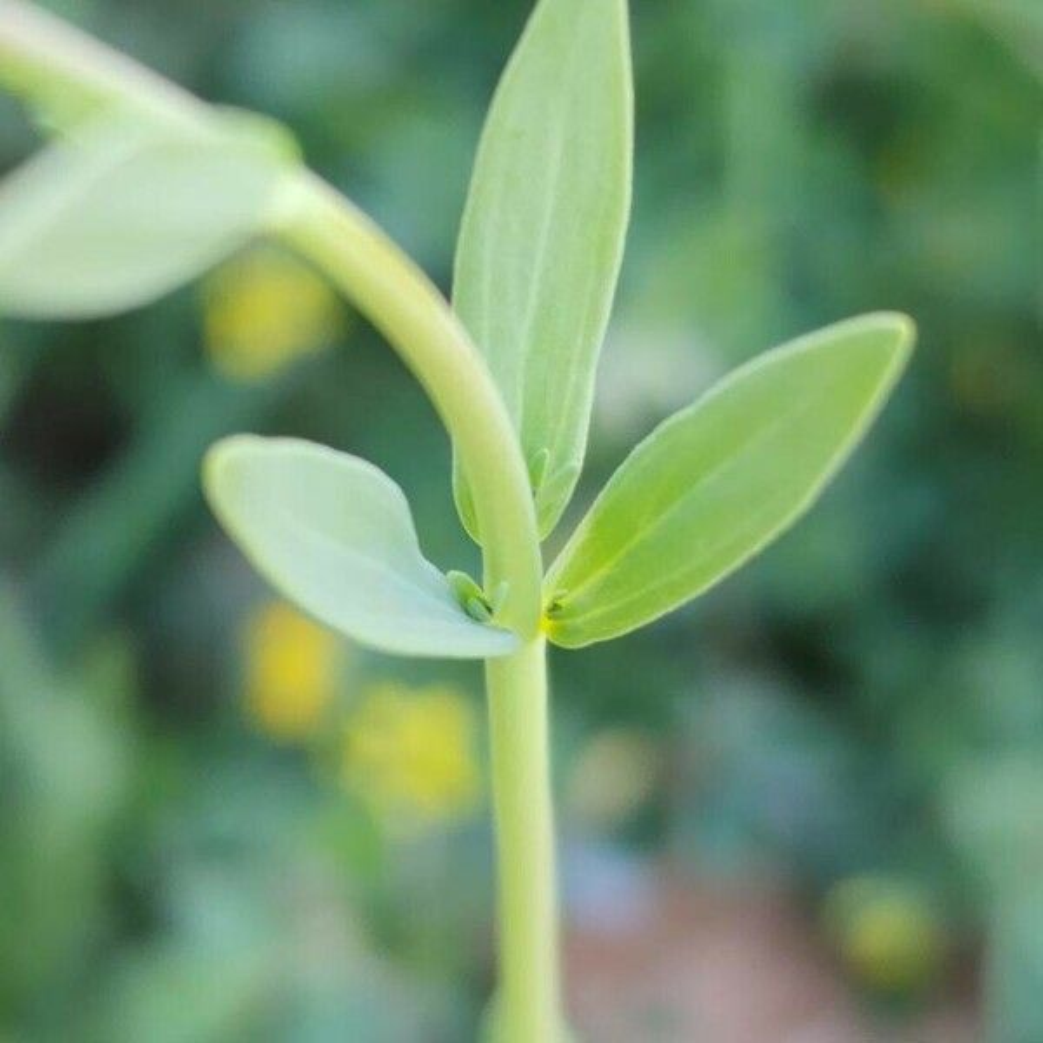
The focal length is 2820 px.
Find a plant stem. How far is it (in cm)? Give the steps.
Pixel: (503, 564)
Opposite edges: (308, 174), (558, 1036)
Apparent span = sqrt((558 - 308)**2 + (1036 - 174)**2) = 898 px
Real span ~ 4.8 cm
Depth = focal length * real span / apparent span = 2820 * 4.8 / 898 = 15.1 cm
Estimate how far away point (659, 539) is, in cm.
16.8
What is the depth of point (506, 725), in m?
0.160
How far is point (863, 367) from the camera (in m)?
0.146
